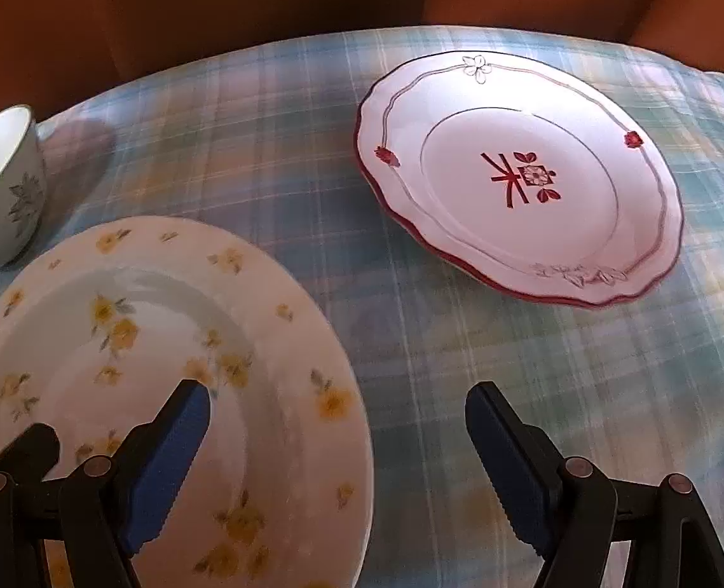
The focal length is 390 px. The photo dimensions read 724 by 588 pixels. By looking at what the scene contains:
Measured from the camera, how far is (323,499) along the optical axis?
4.05 inches

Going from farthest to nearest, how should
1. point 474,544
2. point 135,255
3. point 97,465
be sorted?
1. point 135,255
2. point 474,544
3. point 97,465

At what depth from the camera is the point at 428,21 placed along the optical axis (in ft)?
0.833

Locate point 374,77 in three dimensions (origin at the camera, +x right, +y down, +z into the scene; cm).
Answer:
(1.1, -14.8, 24.1)

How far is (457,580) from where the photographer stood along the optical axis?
4.53 inches

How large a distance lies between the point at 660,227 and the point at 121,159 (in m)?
0.323

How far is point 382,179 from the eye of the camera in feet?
0.511

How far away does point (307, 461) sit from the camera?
0.109 m

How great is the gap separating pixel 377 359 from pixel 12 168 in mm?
208

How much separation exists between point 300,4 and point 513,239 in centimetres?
23.9

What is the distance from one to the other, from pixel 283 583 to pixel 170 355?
0.099 meters

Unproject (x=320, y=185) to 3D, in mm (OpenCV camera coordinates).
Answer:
(-21, -56, 198)

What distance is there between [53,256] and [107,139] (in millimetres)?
139

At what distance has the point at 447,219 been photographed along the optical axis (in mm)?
174

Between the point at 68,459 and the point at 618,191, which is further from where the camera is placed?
the point at 618,191

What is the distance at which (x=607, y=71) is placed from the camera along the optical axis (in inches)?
9.70

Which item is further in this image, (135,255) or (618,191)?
(618,191)

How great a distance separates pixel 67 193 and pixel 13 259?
0.061 metres

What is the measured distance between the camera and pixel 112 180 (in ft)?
0.688

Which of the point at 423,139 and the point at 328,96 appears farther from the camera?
the point at 328,96

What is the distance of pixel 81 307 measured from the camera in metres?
0.145

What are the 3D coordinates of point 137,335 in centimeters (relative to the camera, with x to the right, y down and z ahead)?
(-9.6, 1.9, 14.9)

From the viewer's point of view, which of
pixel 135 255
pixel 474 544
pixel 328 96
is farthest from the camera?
pixel 328 96
